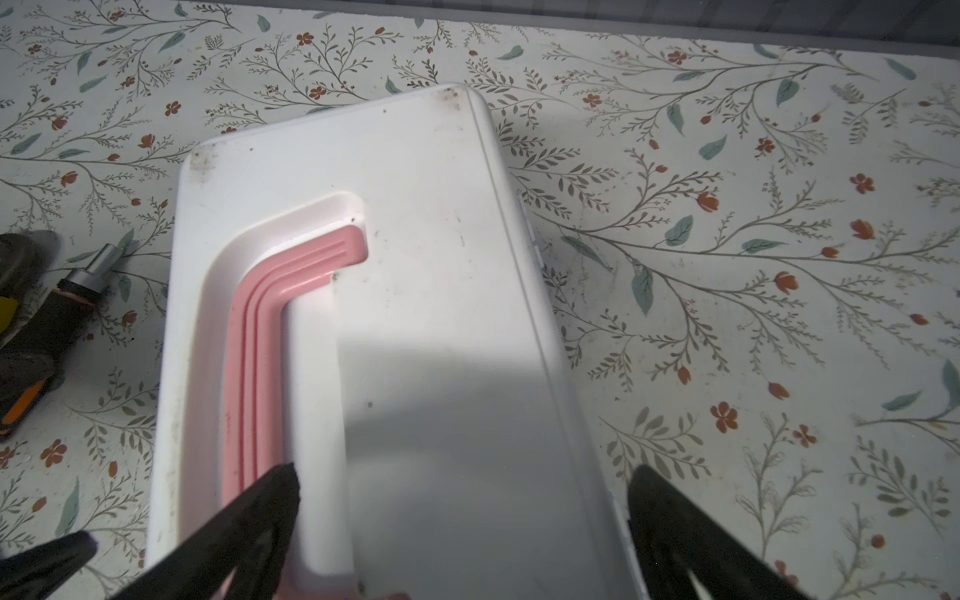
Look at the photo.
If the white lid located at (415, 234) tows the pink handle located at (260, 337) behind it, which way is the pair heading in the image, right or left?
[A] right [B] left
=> [A]
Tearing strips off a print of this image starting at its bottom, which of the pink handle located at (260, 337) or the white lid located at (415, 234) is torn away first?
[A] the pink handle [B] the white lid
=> [A]
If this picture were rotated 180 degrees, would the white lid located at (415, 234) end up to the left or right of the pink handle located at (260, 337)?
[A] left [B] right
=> [A]
